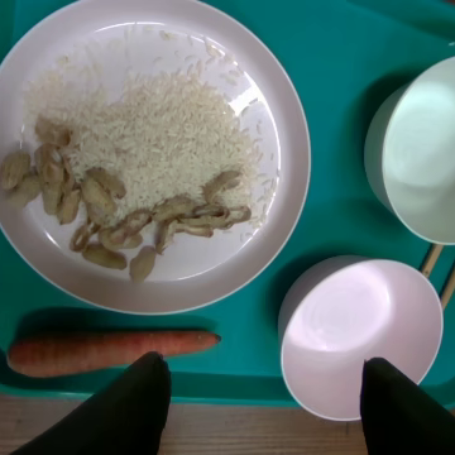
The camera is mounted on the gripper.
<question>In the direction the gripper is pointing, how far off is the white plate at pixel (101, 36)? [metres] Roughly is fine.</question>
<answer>0.18 metres forward.</answer>
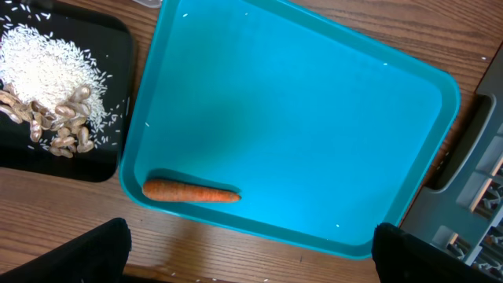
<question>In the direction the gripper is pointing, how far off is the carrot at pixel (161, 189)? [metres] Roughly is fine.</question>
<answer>0.19 metres forward.</answer>
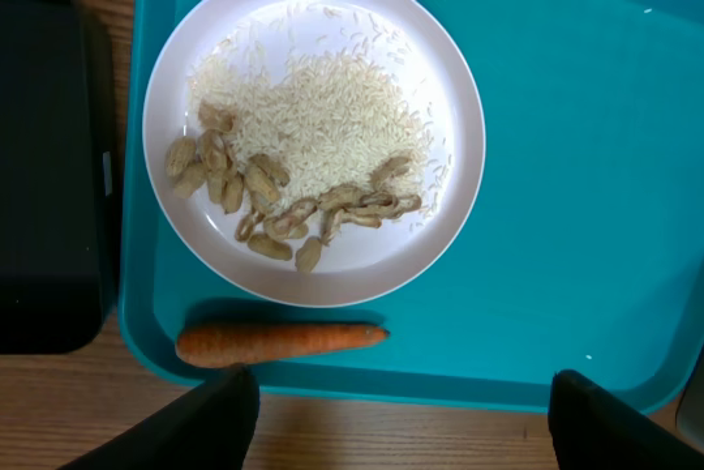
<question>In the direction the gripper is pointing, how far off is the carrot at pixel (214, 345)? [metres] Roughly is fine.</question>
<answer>0.13 metres forward.</answer>
